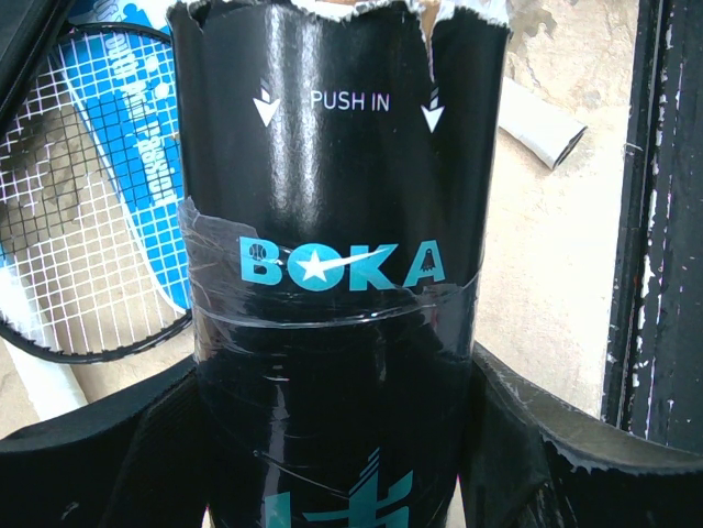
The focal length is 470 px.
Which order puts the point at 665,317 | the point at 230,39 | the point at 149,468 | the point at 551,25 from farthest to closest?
the point at 551,25 > the point at 665,317 > the point at 149,468 > the point at 230,39

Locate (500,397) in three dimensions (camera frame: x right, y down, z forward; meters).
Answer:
(0.032, 0.028, 0.098)

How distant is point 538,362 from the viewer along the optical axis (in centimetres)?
27.1

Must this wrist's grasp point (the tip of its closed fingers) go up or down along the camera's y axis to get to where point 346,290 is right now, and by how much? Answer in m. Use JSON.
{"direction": "up", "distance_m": 0.022}

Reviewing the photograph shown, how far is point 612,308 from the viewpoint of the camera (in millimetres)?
269

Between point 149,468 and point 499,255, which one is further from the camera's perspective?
point 499,255

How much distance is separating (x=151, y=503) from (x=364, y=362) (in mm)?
50

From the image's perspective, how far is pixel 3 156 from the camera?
0.327m

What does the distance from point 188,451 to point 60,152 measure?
29.7cm

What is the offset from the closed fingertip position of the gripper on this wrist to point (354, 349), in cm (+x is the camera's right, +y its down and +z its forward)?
(0.0, -1.2, -6.6)

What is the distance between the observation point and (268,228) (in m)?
0.076

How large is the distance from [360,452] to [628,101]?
30.0 cm

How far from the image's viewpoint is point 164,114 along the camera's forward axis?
332 millimetres

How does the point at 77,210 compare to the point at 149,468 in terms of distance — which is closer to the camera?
the point at 149,468

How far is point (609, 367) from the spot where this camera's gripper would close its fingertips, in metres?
0.191

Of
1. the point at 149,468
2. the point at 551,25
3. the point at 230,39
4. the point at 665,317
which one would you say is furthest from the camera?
the point at 551,25

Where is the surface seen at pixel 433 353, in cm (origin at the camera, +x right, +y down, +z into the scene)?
(1.6, 1.7, 8.9)

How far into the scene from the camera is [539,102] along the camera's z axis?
0.912 feet

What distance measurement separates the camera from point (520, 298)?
0.280 metres

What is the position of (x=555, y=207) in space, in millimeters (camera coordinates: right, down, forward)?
(127, -35, 286)

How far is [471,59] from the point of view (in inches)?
2.92

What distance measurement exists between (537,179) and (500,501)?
235 millimetres

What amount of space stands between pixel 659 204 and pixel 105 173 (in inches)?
13.94

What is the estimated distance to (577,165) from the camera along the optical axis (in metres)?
0.289

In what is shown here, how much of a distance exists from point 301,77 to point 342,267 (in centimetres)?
2.9

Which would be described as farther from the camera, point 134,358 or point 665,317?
point 134,358

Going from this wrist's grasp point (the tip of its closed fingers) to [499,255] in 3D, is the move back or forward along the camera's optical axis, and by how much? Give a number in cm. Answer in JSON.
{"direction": "forward", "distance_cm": 13.9}
